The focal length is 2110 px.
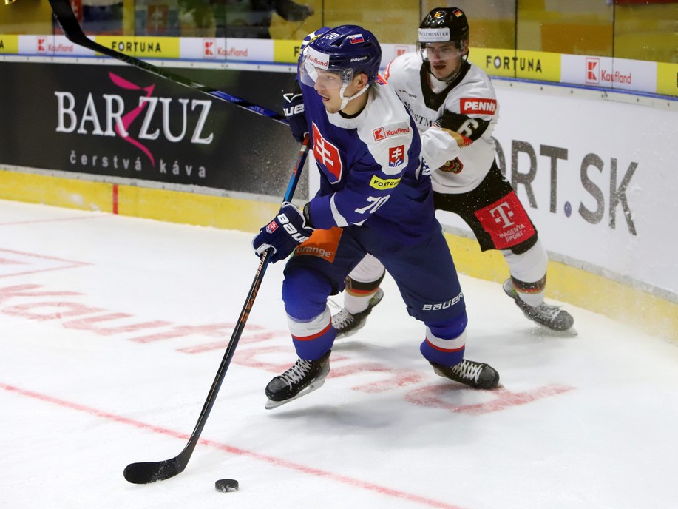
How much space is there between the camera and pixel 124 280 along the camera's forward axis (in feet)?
31.3

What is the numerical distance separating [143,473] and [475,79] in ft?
8.92

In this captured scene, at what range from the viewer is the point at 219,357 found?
7182mm

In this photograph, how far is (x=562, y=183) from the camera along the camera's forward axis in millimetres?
8988

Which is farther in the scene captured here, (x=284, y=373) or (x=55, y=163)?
(x=55, y=163)

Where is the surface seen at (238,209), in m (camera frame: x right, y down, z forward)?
(-0.58, -0.26, 12.07)

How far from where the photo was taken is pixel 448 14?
7.06 m

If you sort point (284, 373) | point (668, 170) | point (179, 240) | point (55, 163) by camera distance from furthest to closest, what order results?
point (55, 163) > point (179, 240) > point (668, 170) > point (284, 373)

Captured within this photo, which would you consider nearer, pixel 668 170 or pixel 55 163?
pixel 668 170

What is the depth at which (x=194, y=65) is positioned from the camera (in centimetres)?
1236

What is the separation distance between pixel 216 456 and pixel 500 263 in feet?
14.9

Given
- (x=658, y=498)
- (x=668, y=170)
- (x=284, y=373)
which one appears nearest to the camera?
(x=658, y=498)

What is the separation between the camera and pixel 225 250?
11.0 m

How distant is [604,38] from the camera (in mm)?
8925

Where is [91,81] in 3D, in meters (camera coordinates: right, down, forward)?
(-1.55, -1.09, 13.21)

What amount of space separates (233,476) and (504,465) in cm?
71

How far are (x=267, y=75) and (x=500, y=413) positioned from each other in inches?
229

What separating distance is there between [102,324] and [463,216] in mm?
1433

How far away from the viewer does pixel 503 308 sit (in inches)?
352

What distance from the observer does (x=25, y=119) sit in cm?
1392

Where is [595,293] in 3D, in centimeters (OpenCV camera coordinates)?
(106, 16, 872)

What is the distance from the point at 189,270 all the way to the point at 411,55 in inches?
107

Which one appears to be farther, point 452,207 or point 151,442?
point 452,207
